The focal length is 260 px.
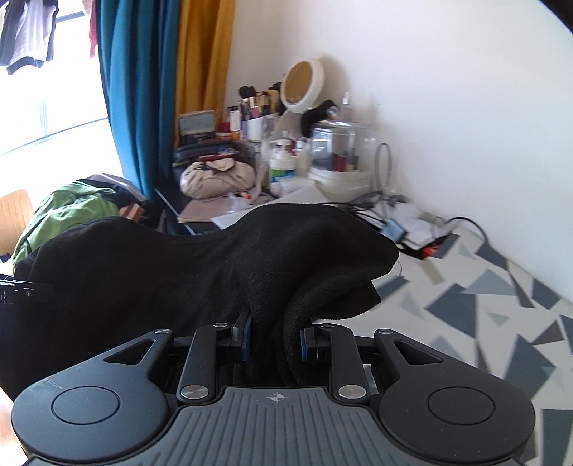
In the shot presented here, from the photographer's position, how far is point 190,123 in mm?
988

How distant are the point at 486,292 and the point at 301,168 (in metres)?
0.620

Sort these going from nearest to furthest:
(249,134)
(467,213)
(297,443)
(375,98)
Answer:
(297,443) < (467,213) < (375,98) < (249,134)

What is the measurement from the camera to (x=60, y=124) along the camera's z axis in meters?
1.328

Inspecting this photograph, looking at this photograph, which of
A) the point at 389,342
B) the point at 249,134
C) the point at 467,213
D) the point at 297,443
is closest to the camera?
the point at 297,443

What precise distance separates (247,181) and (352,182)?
330 mm

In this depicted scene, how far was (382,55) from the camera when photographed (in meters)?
0.606

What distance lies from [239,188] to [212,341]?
0.802 meters

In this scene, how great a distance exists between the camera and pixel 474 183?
0.534 m

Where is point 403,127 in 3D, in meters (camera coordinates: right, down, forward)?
(0.383, -0.361, 0.654)

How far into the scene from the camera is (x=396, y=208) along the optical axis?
2.223 feet

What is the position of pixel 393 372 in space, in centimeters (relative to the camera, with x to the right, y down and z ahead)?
(3.4, 3.3, 6.3)

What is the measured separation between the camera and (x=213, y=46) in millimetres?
841

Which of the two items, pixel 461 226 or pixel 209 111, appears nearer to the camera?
pixel 461 226

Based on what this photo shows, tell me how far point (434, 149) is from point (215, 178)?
658mm

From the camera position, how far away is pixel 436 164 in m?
0.611

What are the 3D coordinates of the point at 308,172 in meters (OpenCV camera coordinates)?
(0.114, -0.241, 0.800)

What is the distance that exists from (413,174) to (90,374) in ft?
2.677

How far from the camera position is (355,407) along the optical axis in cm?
5.0

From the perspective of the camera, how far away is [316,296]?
0.113m

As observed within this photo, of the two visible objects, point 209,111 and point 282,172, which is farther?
point 209,111

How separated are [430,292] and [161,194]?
2.953ft

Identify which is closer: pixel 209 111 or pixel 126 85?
pixel 126 85
